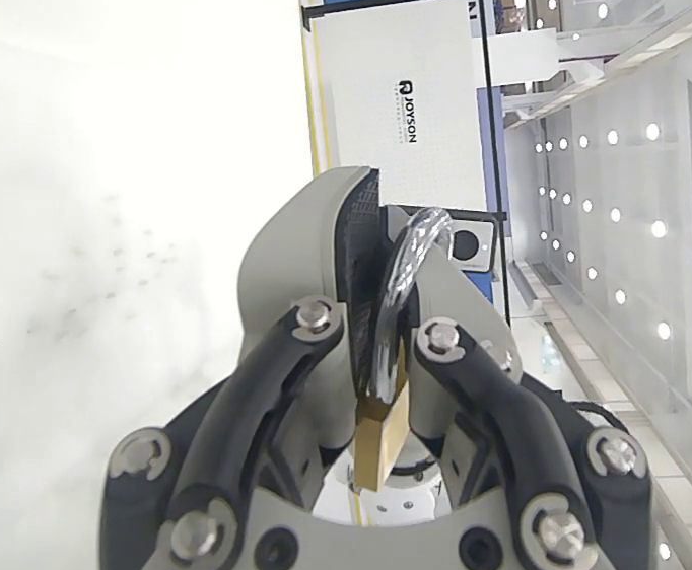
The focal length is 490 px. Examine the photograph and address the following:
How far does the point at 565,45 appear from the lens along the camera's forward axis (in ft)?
15.628

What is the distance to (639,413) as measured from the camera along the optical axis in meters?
5.845

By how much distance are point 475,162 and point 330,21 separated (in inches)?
49.54

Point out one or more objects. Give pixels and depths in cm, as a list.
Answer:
- shackle (409, 273): 11.4 cm

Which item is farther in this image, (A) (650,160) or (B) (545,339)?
(B) (545,339)

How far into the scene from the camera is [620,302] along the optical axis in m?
6.206

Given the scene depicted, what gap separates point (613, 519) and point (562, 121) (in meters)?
7.127

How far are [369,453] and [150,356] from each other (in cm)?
23.2

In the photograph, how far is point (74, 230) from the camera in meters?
0.248

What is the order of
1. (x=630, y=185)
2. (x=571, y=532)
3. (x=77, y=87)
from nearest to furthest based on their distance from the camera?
(x=571, y=532) < (x=77, y=87) < (x=630, y=185)

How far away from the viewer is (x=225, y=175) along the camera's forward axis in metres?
0.415

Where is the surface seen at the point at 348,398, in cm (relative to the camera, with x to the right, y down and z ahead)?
(0.1, 2.3, 10.3)

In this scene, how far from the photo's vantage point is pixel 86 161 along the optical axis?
0.835 feet

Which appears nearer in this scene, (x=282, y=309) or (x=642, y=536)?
(x=642, y=536)

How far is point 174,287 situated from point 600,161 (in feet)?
22.549

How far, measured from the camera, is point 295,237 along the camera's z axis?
10.6 centimetres

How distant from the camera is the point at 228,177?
419 millimetres

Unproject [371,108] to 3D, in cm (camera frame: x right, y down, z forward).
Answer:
(15.6, -109.7, 290.7)
